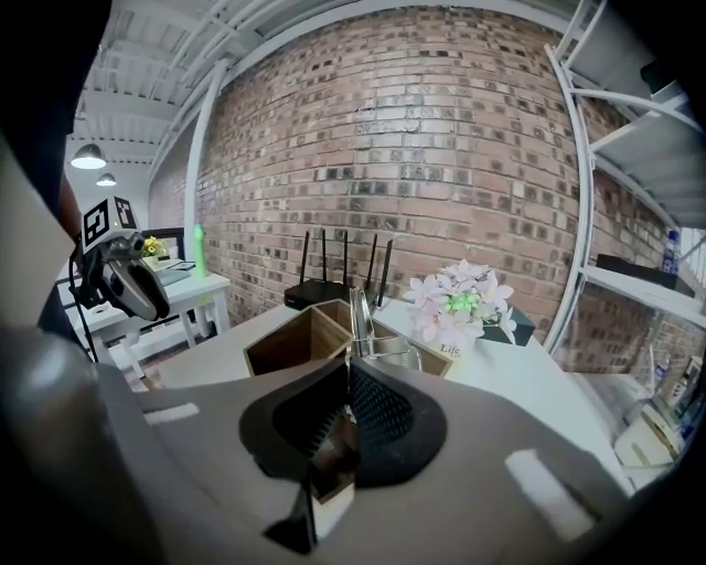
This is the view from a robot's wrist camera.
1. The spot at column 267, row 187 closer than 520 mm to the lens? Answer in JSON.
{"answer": false}
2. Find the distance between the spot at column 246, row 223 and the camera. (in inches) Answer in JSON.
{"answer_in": 33.1}
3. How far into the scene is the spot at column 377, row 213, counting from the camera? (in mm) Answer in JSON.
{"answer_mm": 559}
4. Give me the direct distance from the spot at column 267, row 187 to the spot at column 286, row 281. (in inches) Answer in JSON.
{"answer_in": 19.5}
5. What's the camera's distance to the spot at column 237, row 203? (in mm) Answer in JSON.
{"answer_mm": 847}
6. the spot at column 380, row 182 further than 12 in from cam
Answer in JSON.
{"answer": true}
